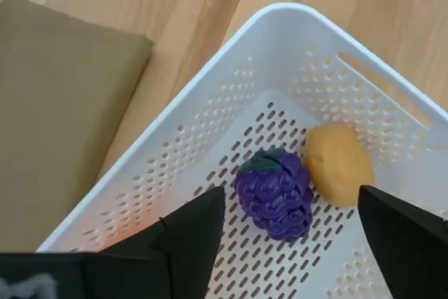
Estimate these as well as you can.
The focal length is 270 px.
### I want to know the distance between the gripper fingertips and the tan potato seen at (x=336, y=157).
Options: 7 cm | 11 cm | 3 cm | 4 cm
7 cm

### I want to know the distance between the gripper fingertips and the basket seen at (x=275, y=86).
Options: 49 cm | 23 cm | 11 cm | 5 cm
11 cm

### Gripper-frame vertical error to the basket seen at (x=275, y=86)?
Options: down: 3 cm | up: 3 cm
up: 3 cm

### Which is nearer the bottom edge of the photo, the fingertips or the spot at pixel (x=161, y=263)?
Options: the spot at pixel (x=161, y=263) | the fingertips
the spot at pixel (x=161, y=263)

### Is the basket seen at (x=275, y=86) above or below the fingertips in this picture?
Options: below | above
above

